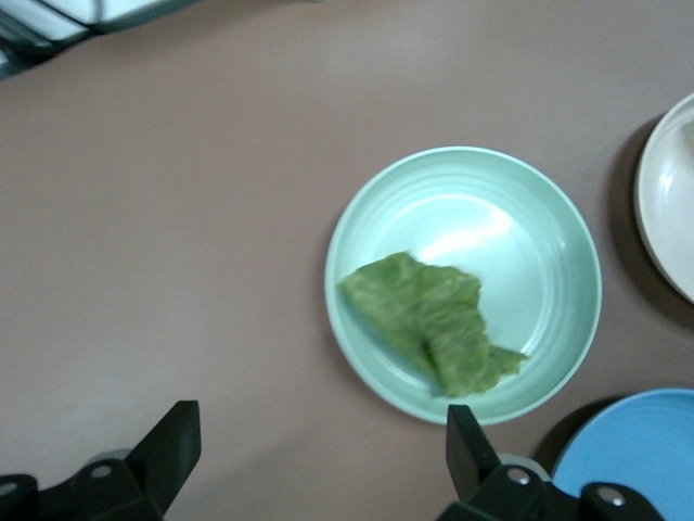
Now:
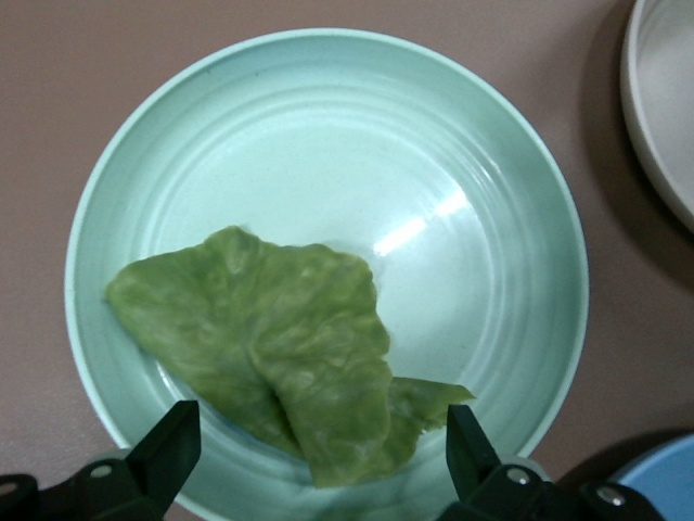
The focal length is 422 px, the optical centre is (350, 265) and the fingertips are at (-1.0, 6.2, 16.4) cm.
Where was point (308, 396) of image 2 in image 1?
[448, 347]
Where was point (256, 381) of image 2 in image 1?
[417, 337]
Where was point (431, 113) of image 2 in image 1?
[519, 195]
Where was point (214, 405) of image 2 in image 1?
[394, 347]
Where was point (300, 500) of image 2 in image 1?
[432, 403]
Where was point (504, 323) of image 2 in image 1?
[549, 322]
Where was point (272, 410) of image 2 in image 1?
[423, 353]
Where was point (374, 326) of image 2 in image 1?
[476, 314]
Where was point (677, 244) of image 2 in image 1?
[658, 285]
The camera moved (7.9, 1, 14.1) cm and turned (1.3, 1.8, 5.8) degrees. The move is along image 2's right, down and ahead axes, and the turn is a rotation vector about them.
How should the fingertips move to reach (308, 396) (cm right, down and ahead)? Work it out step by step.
Same point in image 1: (448, 347)
Lens distortion: small
Corrected for the turn = (448, 347) rotated by (-1.3, -1.8, -5.8) degrees = (443, 347)
Shift in x = 443 - 308 = 135 px
Pixels from centre = 443 - 350 = 93 px
Depth = (focal length * move right - pixels from centre * move ahead) / shift = (422 * 7.9 - 93 * 14.1) / 135 = (3333.8 - 1311.3) / 135 = 2022.5 / 135 = 15.0 cm
Right of the camera = (x - centre x) * depth / focal length = (308 - 350) * 15.0 / 422 = -1.5 cm
Down from the camera = (y - centre y) * depth / focal length = (396 - 265) * 15.0 / 422 = 4.7 cm
From the fingertips = (right, down, depth) - fingertips = (-1.5, 4.7, 15.0) - (-1.0, 6.2, 16.4) = (-0.5, -1.5, -1.4) cm
Would closing now pinch that exact spot? maybe
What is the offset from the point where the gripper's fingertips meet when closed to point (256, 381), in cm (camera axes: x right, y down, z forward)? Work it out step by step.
Same point in image 1: (417, 337)
Lens distortion: small
Corrected for the turn = (417, 337) rotated by (-1.3, -1.8, -5.8) degrees = (411, 340)
Shift in x = 411 - 256 = 155 px
Pixels from centre = 411 - 350 = 61 px
Depth = (focal length * move right - pixels from centre * move ahead) / shift = (422 * 7.9 - 61 * 14.1) / 155 = (3333.8 - 860.1) / 155 = 2473.7 / 155 = 16.0 cm
Right of the camera = (x - centre x) * depth / focal length = (256 - 350) * 16.0 / 422 = -3.6 cm
Down from the camera = (y - centre y) * depth / focal length = (381 - 265) * 16.0 / 422 = 4.4 cm
From the fingertips = (right, down, depth) - fingertips = (-3.6, 4.4, 16.0) - (-1.0, 6.2, 16.4) = (-2.6, -1.8, -0.4) cm
Would closing now pinch that exact spot? no
